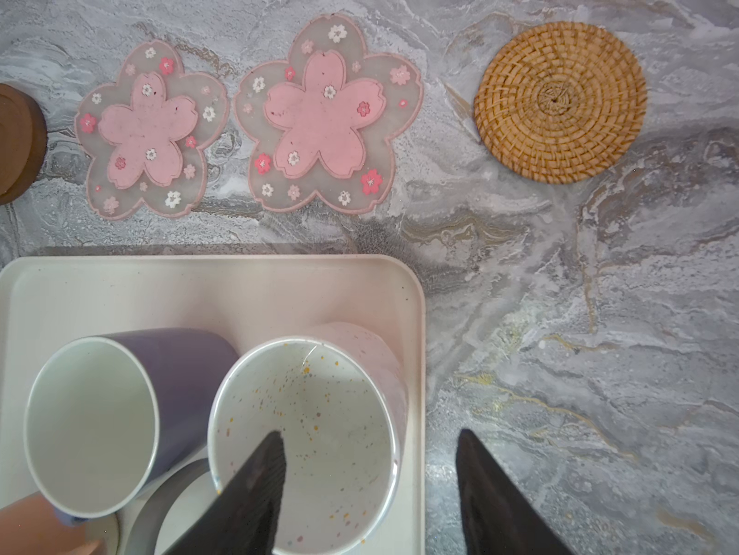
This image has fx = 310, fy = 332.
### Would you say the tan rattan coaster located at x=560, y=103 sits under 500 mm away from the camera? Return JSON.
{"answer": true}

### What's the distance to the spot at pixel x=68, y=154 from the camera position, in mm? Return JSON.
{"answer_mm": 287}

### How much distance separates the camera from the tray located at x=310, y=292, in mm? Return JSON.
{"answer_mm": 238}

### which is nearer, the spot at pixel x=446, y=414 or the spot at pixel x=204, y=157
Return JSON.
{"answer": "spot at pixel x=446, y=414"}

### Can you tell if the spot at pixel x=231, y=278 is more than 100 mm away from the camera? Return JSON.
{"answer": true}

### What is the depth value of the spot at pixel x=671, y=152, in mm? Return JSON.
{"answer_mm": 204}

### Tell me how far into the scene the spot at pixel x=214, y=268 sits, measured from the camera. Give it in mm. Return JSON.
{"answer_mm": 252}

